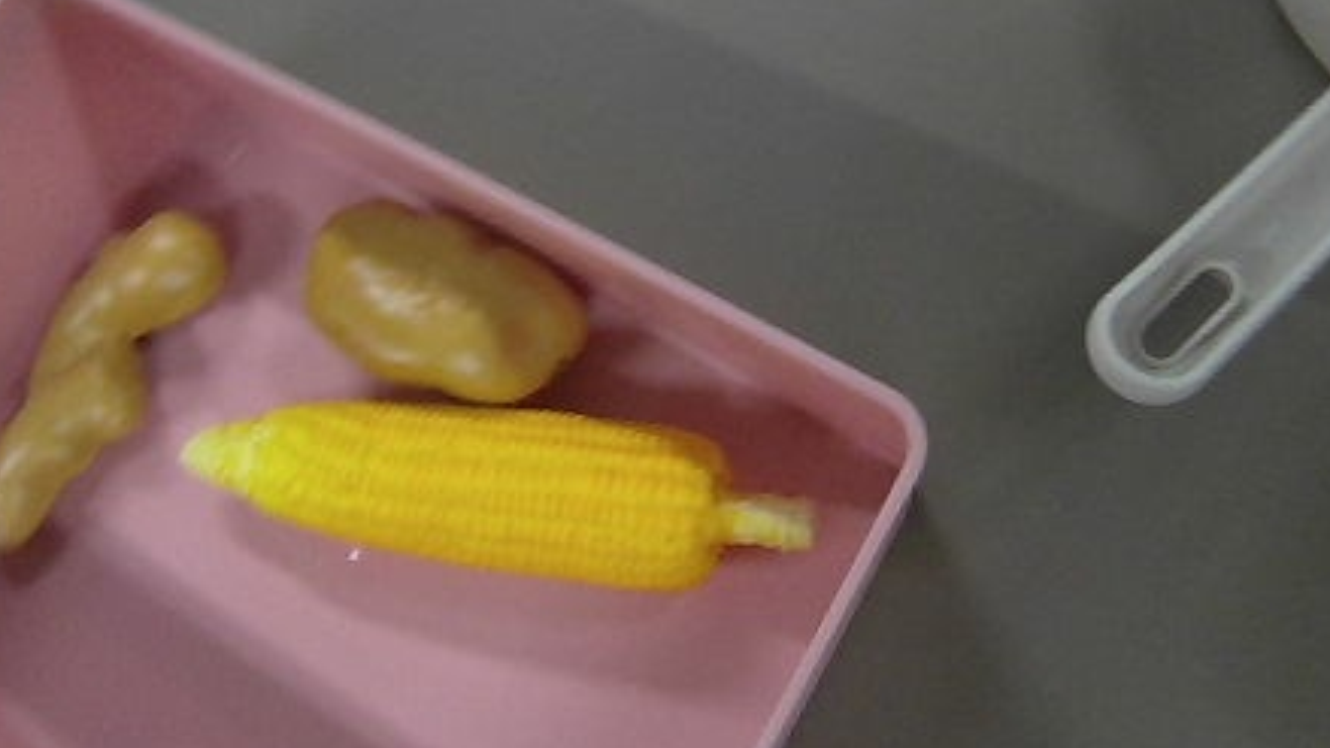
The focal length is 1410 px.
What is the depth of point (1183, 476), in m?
0.459
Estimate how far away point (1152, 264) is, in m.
0.423
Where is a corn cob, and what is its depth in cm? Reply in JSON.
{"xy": [546, 495], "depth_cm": 41.1}
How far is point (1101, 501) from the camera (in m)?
0.459
